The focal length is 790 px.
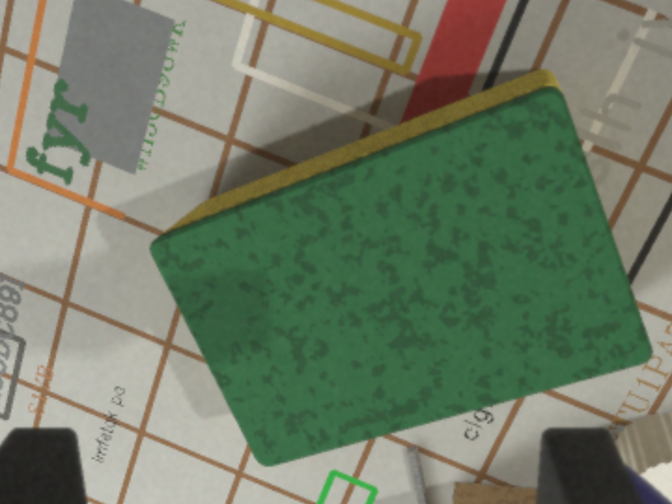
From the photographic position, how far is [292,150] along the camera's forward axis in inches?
9.06

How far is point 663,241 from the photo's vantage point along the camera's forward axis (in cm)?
21.7

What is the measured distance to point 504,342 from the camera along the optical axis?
196 millimetres

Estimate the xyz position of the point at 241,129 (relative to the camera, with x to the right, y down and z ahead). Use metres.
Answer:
(-0.027, -0.036, 0.231)

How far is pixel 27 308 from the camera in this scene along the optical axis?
268 millimetres

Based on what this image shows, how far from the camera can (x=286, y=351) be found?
0.21 metres

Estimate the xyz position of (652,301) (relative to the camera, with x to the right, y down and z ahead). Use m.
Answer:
(0.091, 0.014, 0.224)

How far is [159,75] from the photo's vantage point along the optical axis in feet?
0.76

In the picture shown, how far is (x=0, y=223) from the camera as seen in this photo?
0.26m

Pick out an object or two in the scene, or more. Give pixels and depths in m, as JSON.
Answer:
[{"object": "sponge", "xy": [407, 277], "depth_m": 0.195}]

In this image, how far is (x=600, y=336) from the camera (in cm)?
19.0

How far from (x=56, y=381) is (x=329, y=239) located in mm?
133
